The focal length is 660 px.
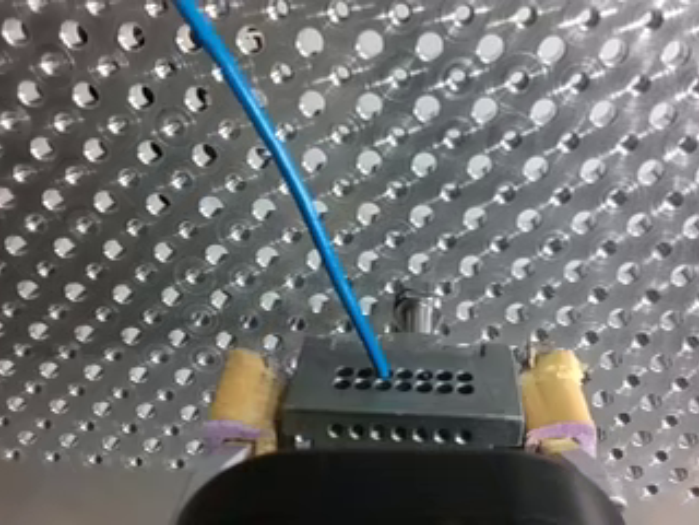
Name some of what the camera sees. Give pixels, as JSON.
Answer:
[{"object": "dark connector", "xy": [403, 399]}, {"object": "blue cable", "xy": [300, 187]}]

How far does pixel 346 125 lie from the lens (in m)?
0.232

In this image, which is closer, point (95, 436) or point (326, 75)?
point (326, 75)

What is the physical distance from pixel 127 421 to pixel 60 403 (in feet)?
0.103

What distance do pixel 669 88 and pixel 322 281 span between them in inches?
5.57

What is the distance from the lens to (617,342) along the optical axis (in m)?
0.257

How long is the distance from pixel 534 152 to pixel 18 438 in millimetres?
264

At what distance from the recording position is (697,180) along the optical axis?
22.6 centimetres

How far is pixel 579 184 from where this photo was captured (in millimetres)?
232

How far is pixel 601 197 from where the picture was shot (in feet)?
0.764

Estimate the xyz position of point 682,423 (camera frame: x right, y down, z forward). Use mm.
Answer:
(142, 69, 272)

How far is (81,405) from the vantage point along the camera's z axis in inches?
11.88

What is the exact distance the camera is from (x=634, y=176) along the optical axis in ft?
0.747

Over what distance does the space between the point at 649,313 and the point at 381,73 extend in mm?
138

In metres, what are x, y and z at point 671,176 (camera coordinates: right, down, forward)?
(0.113, -0.030, 0.226)

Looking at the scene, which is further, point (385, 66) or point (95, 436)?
point (95, 436)

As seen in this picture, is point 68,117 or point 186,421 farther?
point 186,421

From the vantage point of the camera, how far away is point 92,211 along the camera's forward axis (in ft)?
0.847
